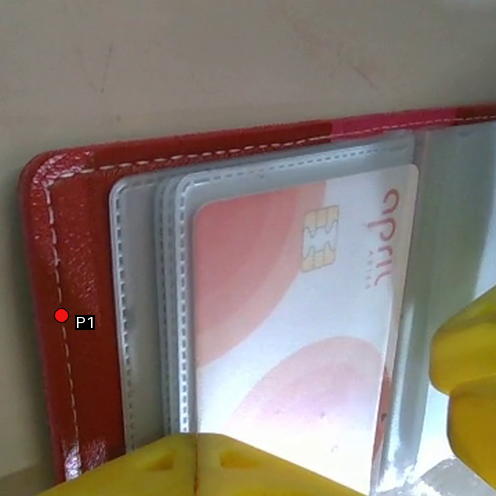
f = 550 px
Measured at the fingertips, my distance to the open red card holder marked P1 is 0.037m.
